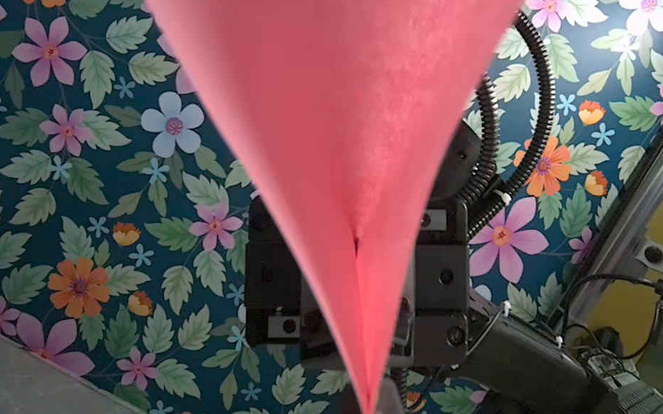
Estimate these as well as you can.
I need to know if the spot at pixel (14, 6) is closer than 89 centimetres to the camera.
yes

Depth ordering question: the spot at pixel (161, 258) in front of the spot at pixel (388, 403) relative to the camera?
no

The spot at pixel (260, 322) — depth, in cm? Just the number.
22.4

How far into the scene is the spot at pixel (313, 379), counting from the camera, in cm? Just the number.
80.5

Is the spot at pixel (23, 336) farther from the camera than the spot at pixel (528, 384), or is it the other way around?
spot at pixel (23, 336)

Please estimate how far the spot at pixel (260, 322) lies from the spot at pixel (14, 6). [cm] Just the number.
66.7

